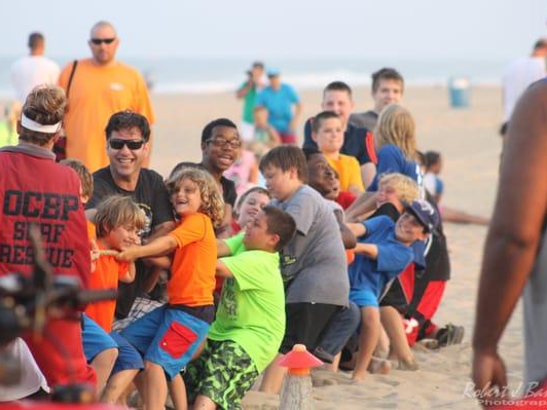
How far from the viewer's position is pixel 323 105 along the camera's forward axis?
20.2 meters

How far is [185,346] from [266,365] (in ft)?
4.03

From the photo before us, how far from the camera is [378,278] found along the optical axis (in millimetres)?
16077

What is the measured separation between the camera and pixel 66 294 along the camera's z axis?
5.44m

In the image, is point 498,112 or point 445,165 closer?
point 445,165

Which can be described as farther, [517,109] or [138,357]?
[138,357]

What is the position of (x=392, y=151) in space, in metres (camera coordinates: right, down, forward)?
(0.88, -0.40, 17.75)

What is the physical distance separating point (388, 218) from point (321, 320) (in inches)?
74.1

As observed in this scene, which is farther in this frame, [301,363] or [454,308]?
[454,308]

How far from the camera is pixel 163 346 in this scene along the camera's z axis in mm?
12408

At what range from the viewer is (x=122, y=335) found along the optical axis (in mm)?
12627

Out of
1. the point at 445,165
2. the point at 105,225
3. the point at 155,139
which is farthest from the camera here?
the point at 155,139

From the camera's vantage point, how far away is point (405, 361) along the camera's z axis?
16498mm

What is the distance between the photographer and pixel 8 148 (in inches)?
415

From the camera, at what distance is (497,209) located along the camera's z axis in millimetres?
6479

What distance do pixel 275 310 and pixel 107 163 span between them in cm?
634

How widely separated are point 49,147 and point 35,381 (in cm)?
106

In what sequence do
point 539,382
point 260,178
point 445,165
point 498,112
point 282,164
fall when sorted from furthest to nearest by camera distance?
point 498,112 > point 445,165 > point 260,178 > point 282,164 > point 539,382

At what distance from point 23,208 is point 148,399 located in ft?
7.04

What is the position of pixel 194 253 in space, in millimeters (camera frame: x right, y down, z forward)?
(-411, 252, 12477)

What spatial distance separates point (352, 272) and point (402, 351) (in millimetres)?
754

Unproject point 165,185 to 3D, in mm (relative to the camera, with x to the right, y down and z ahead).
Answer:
(-594, -107, 13087)

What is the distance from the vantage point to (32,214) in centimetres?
1047
